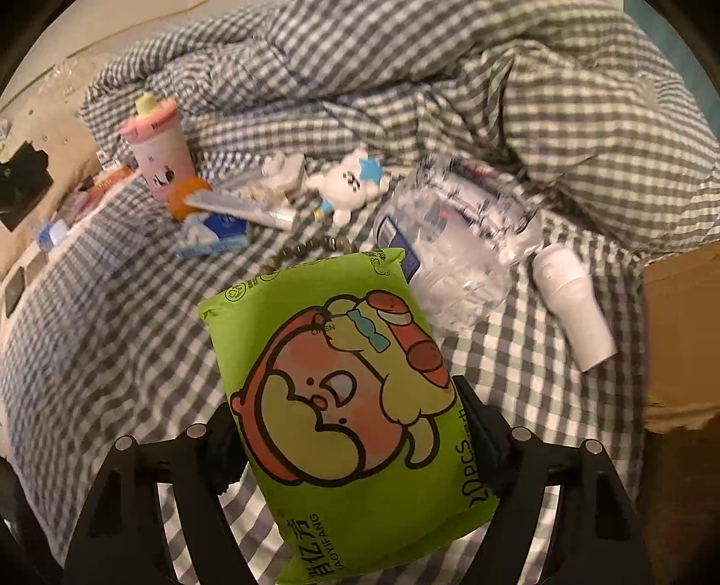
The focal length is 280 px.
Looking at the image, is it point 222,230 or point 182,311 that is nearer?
point 182,311

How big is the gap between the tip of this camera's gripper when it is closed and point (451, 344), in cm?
7.3

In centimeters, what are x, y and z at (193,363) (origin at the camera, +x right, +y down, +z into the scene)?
(-11.5, 4.3, 16.4)

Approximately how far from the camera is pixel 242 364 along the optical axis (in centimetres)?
8.4

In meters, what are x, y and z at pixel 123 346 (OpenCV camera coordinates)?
(-0.204, 0.038, 0.172)

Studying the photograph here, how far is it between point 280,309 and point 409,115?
11.43 inches

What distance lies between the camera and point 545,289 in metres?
0.179

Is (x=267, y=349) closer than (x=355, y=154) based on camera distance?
Yes

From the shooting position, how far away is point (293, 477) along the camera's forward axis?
66mm

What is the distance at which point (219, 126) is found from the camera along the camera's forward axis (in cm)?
31.1

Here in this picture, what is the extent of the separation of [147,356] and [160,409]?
4.7 centimetres

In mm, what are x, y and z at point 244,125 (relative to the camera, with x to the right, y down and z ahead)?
(-161, -245, 304)

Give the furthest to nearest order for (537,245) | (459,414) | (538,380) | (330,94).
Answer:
(330,94) > (537,245) > (538,380) > (459,414)

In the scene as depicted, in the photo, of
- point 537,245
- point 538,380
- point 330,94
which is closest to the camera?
point 538,380

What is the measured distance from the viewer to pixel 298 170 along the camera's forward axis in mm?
252

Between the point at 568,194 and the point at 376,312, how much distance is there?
265mm

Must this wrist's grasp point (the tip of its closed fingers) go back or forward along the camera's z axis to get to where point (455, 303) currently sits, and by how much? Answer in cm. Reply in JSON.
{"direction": "forward", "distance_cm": 2.5}

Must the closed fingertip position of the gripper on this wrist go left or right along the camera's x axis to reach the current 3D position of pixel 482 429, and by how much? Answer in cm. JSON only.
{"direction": "right", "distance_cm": 3.7}

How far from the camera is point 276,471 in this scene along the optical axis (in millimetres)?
67

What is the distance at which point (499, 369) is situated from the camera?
158 millimetres

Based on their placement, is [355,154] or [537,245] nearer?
[537,245]

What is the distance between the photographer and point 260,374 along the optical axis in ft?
0.268

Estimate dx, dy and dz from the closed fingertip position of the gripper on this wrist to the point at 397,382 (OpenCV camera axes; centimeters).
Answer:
(1.1, -1.0, -4.2)

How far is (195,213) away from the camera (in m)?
0.240

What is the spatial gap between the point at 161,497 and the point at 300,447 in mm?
137

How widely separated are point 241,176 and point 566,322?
1.090ft

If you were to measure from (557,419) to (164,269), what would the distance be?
34.2 cm
